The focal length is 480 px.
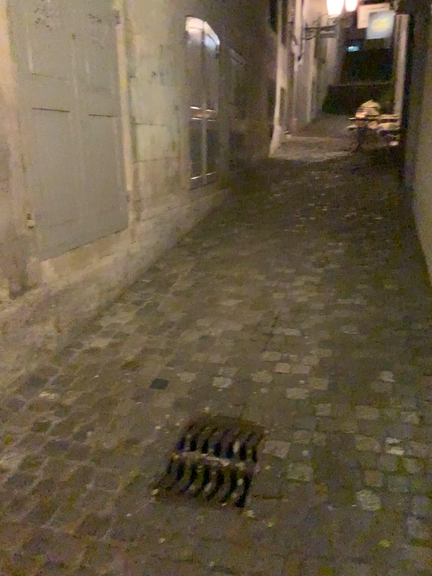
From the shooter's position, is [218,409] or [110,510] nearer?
[110,510]

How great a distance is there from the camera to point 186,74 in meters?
4.98

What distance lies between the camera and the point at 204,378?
2555 millimetres

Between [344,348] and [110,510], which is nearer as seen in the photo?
[110,510]

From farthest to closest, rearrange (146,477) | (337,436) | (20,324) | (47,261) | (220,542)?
(47,261), (20,324), (337,436), (146,477), (220,542)

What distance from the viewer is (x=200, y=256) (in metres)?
4.31

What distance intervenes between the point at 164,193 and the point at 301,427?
2.87 metres

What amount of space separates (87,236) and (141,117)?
1.28 meters

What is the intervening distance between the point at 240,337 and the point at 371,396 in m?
0.90

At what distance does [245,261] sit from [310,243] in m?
0.79

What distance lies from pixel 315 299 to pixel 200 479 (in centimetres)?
182

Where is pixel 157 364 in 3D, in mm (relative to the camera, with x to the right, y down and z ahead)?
(-322, 462, 2666)

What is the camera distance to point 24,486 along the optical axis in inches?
72.2

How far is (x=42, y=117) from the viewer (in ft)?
8.25

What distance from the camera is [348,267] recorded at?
3.95 m

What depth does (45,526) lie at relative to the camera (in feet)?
5.48

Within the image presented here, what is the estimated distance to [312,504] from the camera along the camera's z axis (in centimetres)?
173

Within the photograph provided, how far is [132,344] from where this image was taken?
2869mm

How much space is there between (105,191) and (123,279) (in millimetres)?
709

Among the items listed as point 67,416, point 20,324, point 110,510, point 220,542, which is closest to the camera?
point 220,542

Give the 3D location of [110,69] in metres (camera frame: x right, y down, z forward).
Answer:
(-0.71, -1.43, 3.21)

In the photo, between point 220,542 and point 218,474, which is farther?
point 218,474

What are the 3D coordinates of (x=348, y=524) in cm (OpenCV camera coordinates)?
(46, 83, 164)
